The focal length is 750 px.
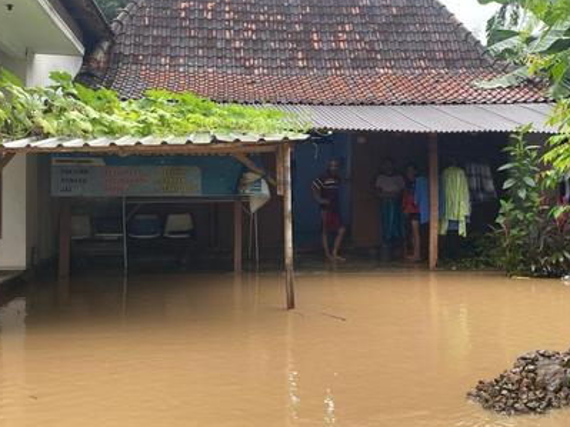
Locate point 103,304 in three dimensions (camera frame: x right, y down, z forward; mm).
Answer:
(-1959, 987, 8222)

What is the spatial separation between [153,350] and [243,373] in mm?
1065

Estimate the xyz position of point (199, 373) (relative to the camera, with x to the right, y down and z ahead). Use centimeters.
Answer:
(-60, 113, 536)

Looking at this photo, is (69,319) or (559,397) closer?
(559,397)

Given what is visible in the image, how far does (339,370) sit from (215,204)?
277 inches

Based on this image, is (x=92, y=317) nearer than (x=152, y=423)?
No

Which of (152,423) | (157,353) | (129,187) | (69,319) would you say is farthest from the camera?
(129,187)

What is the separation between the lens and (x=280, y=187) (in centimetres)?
750

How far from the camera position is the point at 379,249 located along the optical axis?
12387 mm

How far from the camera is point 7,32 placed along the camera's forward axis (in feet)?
30.6

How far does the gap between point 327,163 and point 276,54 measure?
2.12 metres

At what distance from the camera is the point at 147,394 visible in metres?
4.84

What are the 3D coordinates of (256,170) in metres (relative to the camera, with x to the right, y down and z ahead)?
(-0.29, -0.43, 7.59)

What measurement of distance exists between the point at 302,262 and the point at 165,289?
3.03 metres

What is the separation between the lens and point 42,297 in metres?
8.73

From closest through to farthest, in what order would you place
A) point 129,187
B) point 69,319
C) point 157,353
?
point 157,353 → point 69,319 → point 129,187

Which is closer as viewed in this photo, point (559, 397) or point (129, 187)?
point (559, 397)

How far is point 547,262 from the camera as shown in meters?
10.4

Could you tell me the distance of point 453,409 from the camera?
177 inches

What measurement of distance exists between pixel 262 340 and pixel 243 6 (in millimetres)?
8943

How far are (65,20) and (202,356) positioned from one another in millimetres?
5692

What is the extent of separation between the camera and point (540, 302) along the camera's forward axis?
27.7 ft

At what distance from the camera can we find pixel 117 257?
38.4 feet
